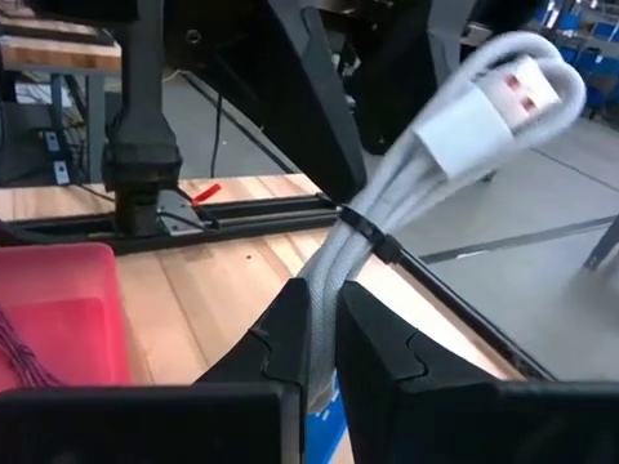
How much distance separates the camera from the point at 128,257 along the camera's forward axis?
52.6cm

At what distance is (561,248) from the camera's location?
9.700 feet

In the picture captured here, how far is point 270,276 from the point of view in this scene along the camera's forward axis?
1.860 feet

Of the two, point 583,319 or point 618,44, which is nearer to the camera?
point 583,319

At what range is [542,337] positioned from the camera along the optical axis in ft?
6.816

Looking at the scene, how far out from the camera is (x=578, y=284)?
8.526 feet

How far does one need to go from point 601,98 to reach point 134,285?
6086 mm

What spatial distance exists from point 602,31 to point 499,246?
3.856 m

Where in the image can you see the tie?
[361, 232]

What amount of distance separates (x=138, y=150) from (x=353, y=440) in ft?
1.467

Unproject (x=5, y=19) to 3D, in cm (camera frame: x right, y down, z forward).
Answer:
(-97.4, -68.0, 128.1)

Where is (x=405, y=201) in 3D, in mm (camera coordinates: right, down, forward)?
(24, -8, 105)

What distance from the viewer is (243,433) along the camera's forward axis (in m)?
0.034

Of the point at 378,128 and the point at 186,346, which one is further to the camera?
the point at 186,346

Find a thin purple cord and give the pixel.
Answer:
(13,342)

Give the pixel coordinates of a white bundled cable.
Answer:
(444,123)

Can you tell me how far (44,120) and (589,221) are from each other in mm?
3912

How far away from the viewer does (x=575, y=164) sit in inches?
170.69

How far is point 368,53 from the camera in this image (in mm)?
160

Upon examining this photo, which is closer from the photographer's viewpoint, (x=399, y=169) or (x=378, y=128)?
(x=399, y=169)
